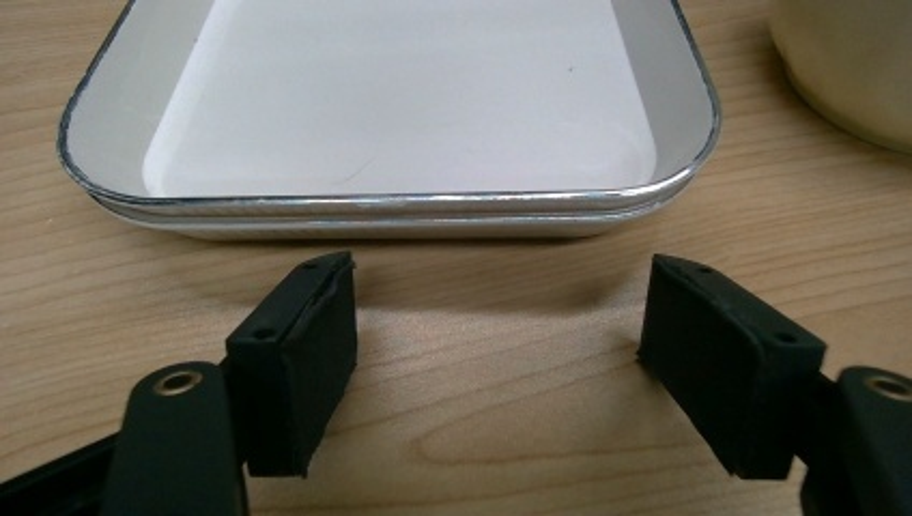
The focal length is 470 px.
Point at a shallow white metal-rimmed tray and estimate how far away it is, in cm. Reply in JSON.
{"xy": [315, 119], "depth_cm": 13.6}
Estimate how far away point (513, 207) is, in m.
0.094
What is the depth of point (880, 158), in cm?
13.5
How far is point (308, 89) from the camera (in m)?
0.142
